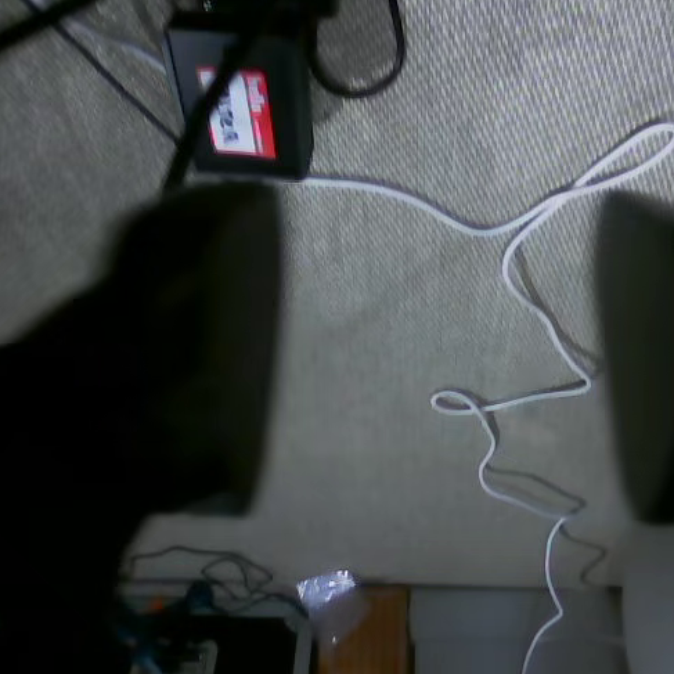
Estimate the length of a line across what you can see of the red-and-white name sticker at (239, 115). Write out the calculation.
Actual size ≈ 5.9 cm
Endpoints: (234, 78), (245, 156)
Apparent size = √((245 − 234)² + (156 − 78)²) = 79 px
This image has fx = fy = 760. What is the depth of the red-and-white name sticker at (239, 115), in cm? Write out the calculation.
Depth = focal length × actual size ÷ apparent size = 760 × 5.9 ÷ 79 = 56.8 cm
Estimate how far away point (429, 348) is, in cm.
87.9
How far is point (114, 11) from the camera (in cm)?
57.9
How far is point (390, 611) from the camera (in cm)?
145.5
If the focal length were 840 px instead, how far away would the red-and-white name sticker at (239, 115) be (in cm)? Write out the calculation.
Depth = focal length × actual size ÷ apparent size = 840 × 5.9 ÷ 79 = 62.7 cm
